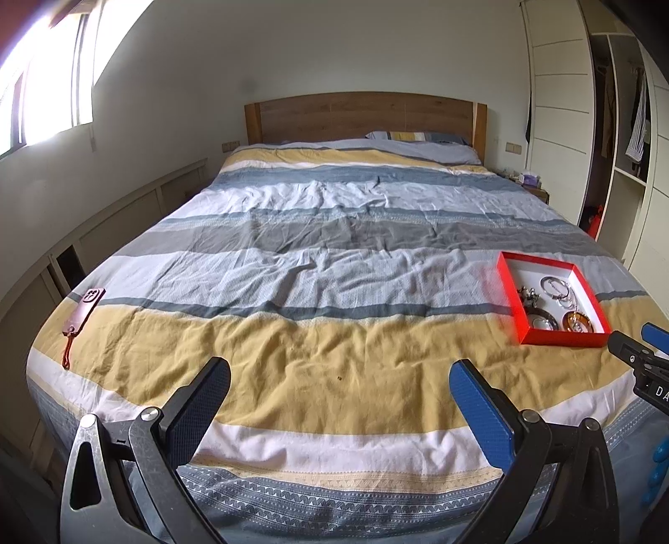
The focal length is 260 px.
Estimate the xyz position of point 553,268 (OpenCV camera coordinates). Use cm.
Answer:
(46.1, -3.6, 41.5)

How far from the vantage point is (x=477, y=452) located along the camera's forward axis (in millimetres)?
191

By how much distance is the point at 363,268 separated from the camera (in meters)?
0.47

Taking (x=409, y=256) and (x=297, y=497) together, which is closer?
(x=297, y=497)

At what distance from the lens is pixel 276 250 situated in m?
0.54

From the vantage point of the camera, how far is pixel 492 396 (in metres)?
0.07

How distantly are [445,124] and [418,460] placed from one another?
2.06m

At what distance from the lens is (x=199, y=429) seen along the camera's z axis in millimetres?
73

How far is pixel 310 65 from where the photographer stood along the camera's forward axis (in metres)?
1.38

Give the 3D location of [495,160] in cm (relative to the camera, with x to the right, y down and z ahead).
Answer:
(130.8, -105.2, 169.9)

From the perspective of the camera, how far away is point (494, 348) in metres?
0.30

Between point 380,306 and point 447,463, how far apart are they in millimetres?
245

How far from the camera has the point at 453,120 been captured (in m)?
1.52

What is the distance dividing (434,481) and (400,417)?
0.08 m

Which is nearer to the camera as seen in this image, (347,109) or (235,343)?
(235,343)

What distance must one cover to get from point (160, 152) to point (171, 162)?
0.479 feet

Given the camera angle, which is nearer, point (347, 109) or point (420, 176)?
point (420, 176)

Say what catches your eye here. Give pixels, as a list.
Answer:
- dusty-pink phone case [82,314]
